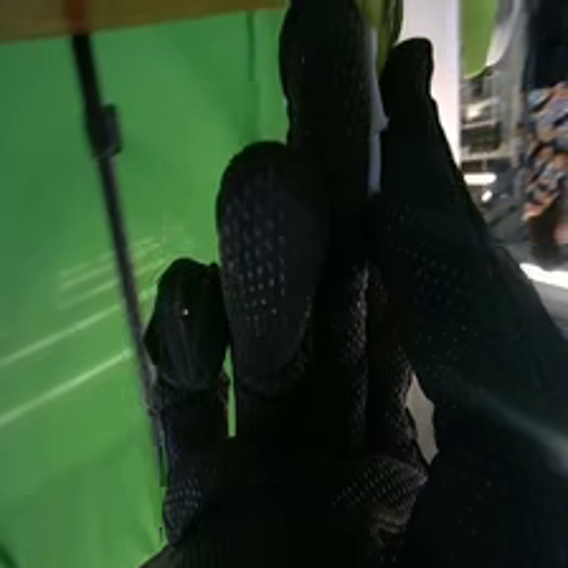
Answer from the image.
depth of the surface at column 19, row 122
34.1 inches.
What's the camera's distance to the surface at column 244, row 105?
45.6 inches.
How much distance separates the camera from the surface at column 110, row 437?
43.0 inches.
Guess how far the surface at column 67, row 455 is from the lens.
40.5 inches.
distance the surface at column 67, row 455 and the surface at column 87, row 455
2.4 inches.
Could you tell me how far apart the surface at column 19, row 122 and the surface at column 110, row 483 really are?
30.2 inches.
